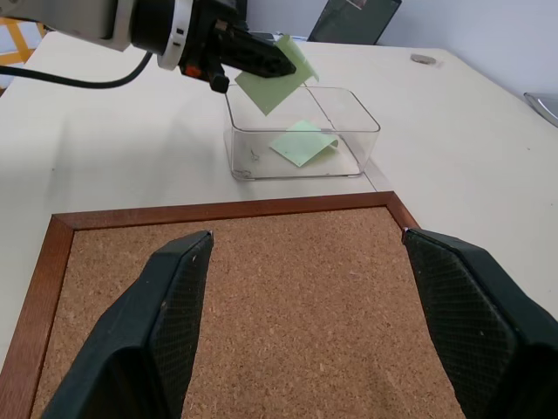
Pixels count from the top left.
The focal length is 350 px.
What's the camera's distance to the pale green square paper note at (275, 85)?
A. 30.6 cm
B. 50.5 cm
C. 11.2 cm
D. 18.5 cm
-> A
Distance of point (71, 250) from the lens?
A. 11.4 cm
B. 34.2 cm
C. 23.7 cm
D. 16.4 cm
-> C
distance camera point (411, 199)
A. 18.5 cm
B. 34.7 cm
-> B
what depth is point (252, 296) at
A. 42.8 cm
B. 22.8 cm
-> B
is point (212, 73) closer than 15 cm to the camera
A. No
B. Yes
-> A
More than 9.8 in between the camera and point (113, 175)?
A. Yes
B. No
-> A
